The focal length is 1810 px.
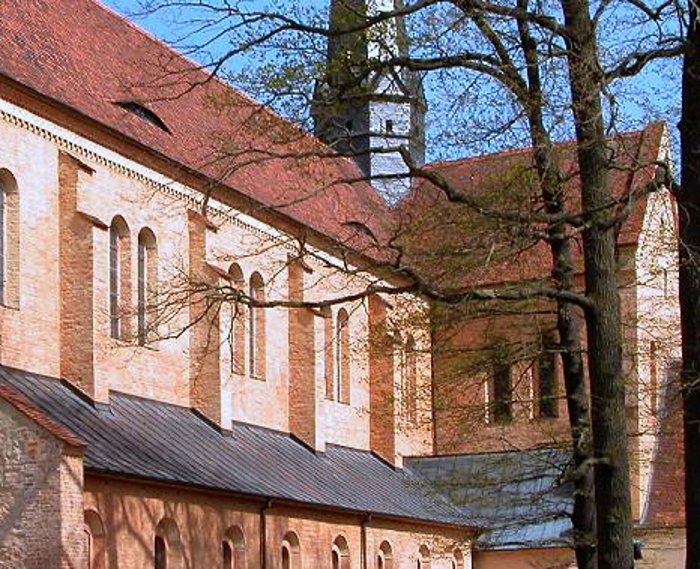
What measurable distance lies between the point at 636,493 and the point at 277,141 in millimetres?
28149

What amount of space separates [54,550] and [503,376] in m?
7.94

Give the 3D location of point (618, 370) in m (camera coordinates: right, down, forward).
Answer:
(3.37, 1.07, 23.32)

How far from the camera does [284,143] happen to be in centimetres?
2143

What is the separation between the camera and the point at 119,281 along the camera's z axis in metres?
35.8

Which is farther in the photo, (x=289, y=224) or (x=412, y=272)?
(x=289, y=224)

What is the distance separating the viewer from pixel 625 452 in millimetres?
23375

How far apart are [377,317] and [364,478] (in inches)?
214

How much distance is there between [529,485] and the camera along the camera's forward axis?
48.6 meters

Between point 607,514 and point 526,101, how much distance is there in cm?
538

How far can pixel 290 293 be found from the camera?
143 feet

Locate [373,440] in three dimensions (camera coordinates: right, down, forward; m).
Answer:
(0.59, 4.11, 48.37)

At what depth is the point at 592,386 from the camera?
927 inches

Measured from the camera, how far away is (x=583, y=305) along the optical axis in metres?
23.3

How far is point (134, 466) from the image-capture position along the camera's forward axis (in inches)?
1210

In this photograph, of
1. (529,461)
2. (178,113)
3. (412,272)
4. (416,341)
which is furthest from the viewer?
(178,113)

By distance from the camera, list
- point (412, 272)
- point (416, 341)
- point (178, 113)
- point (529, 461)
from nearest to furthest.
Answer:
point (412, 272) < point (416, 341) < point (529, 461) < point (178, 113)

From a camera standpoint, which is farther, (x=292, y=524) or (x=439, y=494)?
(x=439, y=494)

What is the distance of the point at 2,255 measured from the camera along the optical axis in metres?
31.7

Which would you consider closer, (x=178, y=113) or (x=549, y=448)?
(x=549, y=448)

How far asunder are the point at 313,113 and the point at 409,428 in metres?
26.9

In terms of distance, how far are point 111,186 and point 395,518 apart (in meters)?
12.7

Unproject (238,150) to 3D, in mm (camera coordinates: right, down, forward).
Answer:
(-1320, -1579, 21314)
